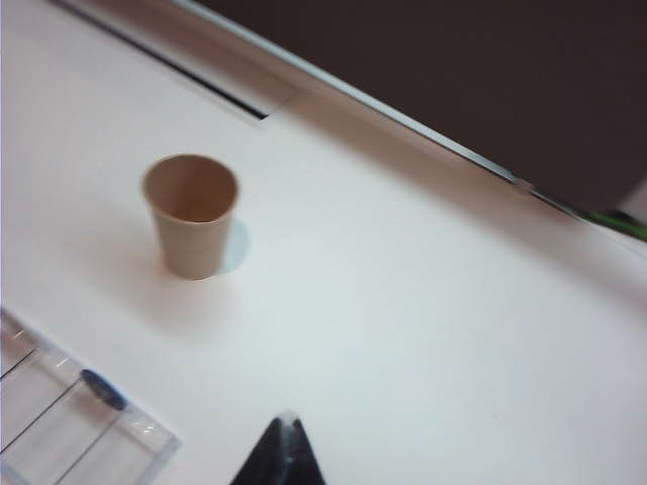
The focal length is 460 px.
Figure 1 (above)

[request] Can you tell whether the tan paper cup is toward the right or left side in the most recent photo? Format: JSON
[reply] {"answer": "left"}
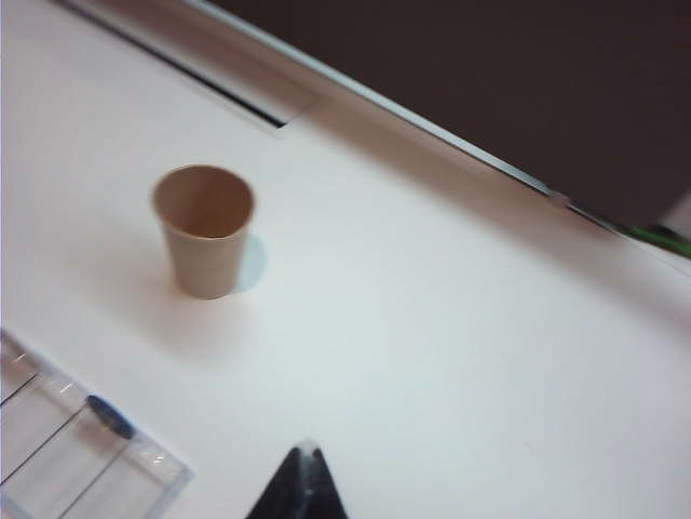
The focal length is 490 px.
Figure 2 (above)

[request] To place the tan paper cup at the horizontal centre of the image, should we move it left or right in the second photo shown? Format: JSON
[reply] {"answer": "right"}
